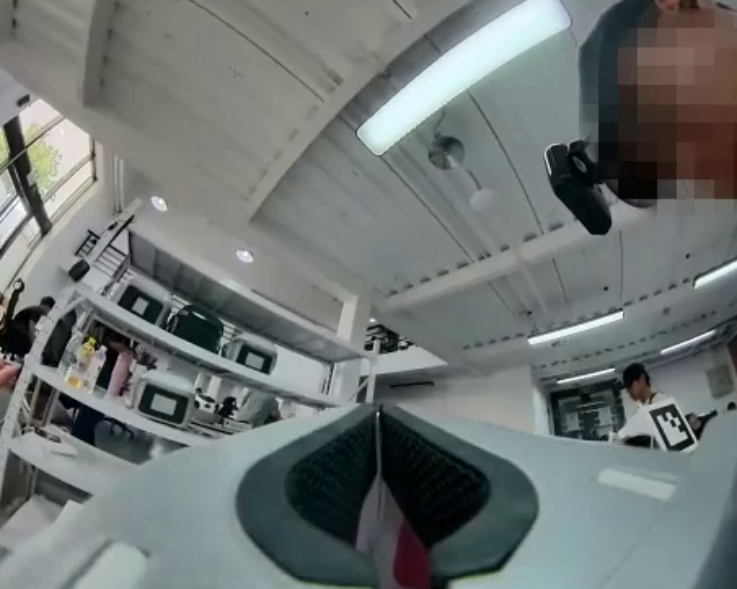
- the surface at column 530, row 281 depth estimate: 2.3 m
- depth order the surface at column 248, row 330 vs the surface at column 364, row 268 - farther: the surface at column 364, row 268
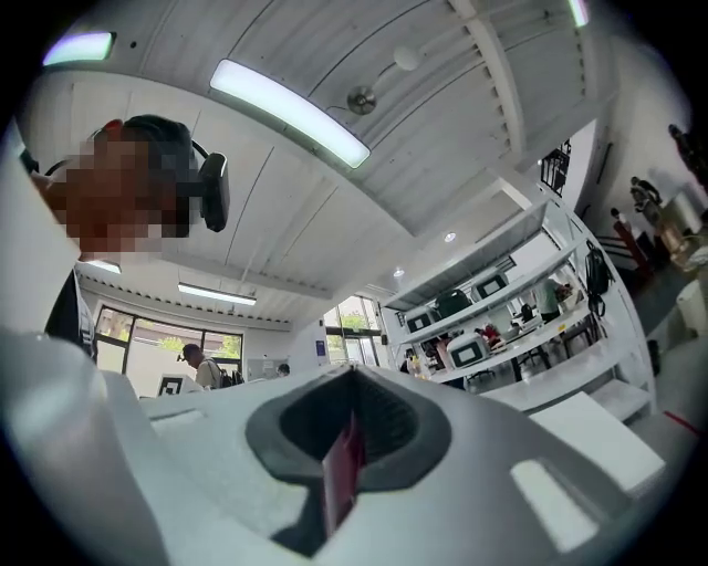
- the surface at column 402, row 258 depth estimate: 2.6 m
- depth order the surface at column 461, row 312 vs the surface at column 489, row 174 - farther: the surface at column 489, row 174
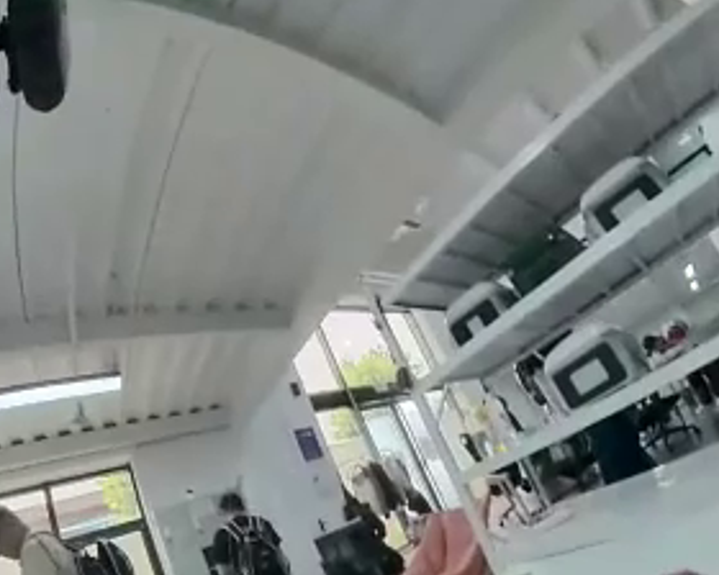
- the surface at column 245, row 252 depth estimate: 2.9 m
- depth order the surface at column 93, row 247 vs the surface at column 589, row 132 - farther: the surface at column 93, row 247
